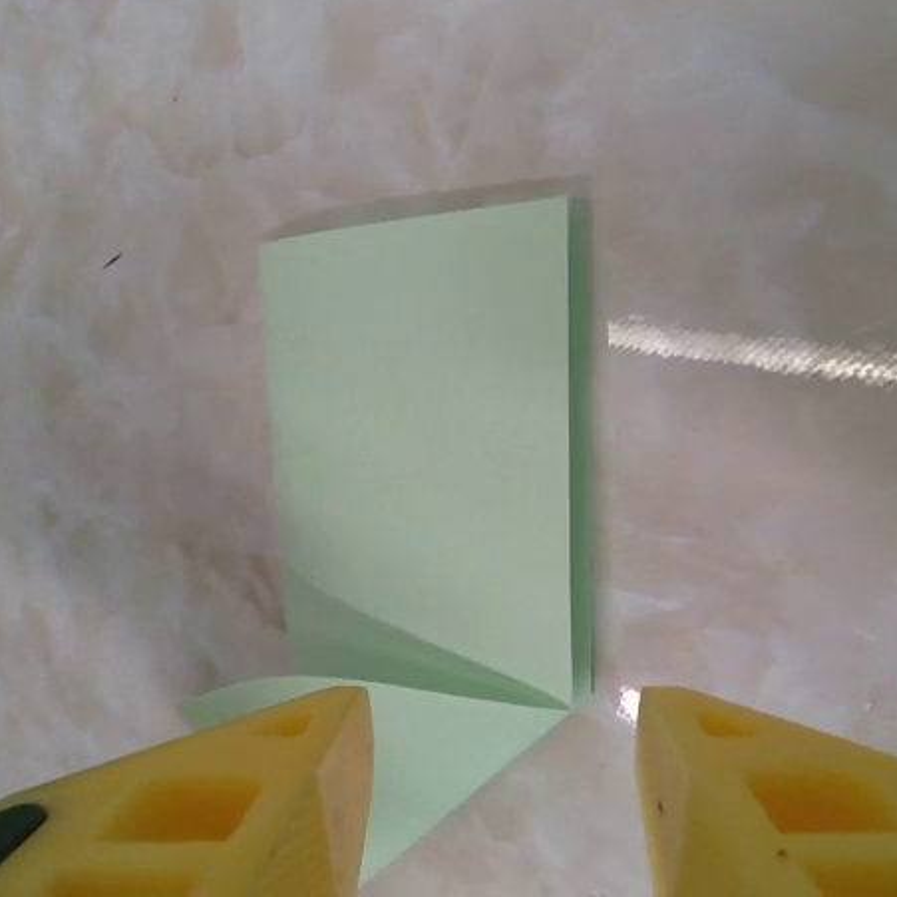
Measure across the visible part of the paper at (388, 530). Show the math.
Physical span ≈ 15.9 cm
Endpoints: (388, 221), (388, 862)
Span in pixels = 862 - 221 = 641 px
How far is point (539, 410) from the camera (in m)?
0.156
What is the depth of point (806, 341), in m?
0.124
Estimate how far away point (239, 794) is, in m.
0.069
